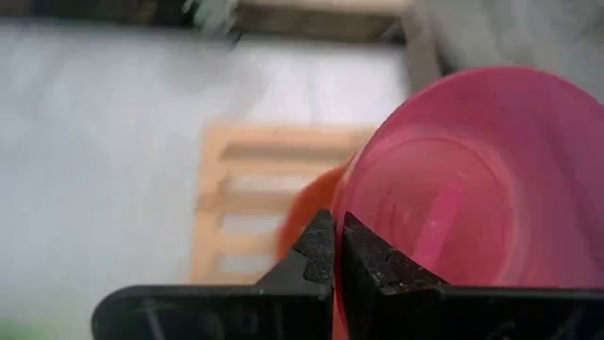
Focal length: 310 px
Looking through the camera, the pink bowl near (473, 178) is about 0.152 meters away.
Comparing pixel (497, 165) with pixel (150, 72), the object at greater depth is pixel (150, 72).
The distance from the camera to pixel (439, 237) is 0.146 meters.
